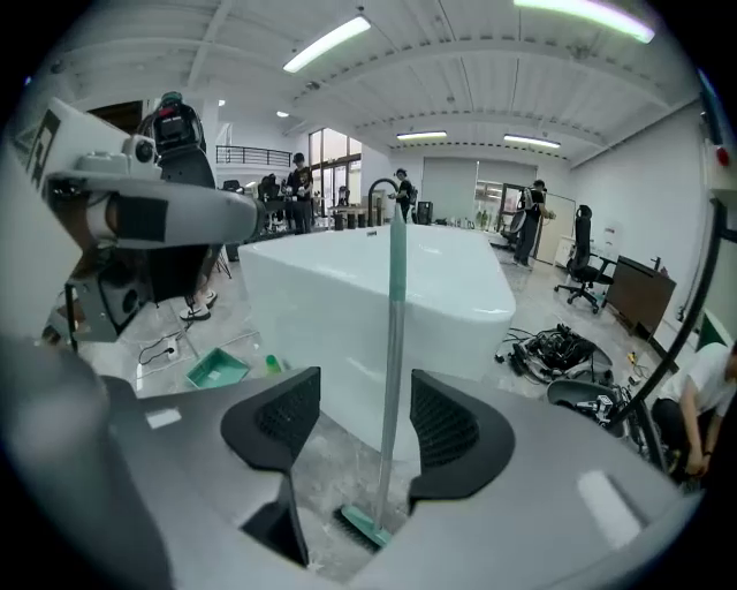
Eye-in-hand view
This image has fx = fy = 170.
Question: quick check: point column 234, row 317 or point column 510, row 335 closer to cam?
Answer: point column 510, row 335

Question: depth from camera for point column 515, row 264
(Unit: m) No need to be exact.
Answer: Approximately 2.74 m.

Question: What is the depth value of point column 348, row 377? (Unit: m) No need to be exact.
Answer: Close to 0.38 m.

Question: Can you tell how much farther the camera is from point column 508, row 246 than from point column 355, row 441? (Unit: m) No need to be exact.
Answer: Close to 3.63 m.

